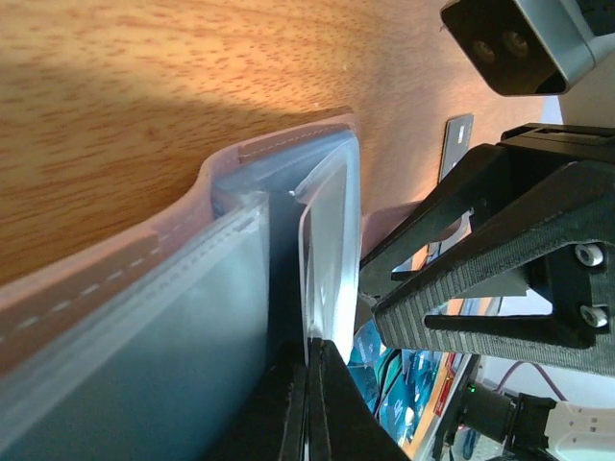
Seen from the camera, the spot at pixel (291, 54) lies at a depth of 9.7 centimetres.
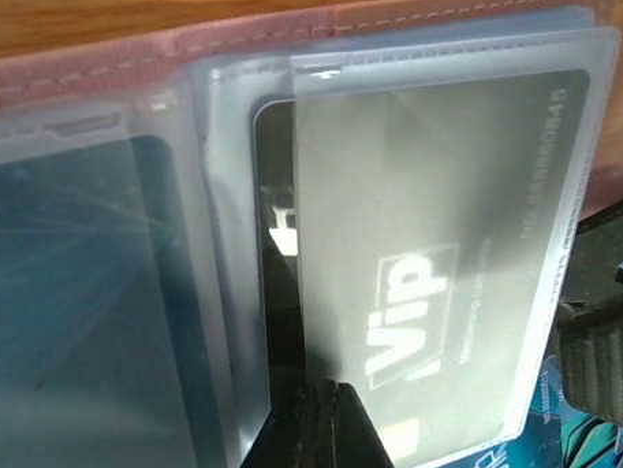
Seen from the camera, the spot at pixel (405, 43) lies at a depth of 7.2 centimetres.
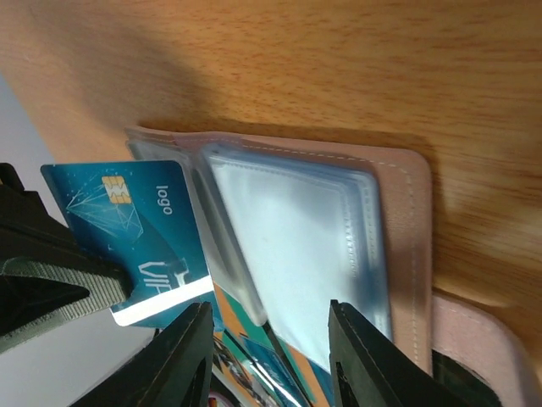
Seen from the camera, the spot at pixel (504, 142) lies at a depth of 5.6 centimetres.
